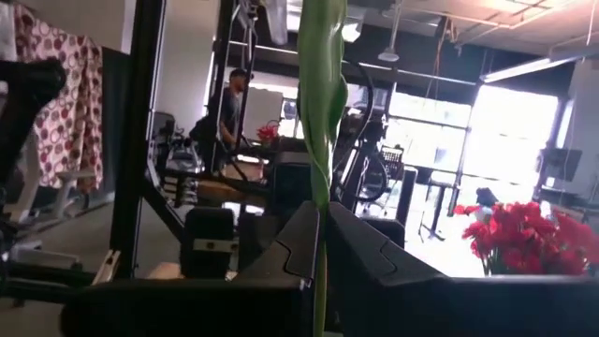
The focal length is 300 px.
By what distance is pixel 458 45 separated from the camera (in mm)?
4246

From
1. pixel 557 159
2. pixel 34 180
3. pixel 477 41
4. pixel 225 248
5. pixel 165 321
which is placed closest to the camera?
pixel 165 321

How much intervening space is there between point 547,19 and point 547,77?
772mm

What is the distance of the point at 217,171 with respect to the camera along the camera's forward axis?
1.799 m

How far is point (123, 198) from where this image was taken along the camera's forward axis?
50.7cm

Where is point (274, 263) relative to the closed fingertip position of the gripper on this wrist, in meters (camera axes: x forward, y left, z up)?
(-0.046, 0.015, -0.002)

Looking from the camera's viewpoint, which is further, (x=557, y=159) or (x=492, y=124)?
(x=492, y=124)

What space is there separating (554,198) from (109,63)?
5403 millimetres

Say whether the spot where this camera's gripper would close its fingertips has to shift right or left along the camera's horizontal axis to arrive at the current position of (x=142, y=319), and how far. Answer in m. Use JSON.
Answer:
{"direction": "left", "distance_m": 0.028}

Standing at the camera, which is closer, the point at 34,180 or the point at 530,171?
the point at 34,180

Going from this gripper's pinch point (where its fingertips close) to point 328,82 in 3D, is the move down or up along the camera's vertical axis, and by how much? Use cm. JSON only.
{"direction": "up", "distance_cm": 4.7}

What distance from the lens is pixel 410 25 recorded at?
4.295 m

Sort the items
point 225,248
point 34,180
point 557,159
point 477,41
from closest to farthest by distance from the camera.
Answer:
1. point 225,248
2. point 34,180
3. point 557,159
4. point 477,41

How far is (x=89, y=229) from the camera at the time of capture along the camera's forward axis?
2903mm

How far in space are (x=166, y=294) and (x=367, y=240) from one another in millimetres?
52

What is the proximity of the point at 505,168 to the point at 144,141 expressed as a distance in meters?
4.886

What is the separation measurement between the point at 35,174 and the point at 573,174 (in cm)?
489.0

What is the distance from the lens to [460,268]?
325.0cm

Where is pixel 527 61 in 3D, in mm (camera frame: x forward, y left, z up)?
(4014, -3074, 1398)

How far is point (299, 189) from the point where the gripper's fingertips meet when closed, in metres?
0.166

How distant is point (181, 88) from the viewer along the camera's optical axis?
132.05 inches

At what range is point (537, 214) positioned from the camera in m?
0.372

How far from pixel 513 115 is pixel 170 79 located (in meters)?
4.420

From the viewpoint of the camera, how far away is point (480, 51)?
165.38 inches

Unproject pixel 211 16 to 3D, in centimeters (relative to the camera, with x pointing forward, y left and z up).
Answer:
(343.9, 98.6, 170.2)

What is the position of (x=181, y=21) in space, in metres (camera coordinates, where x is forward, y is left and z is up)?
(3.299, 1.275, 1.574)

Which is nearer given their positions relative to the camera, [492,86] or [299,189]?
[299,189]
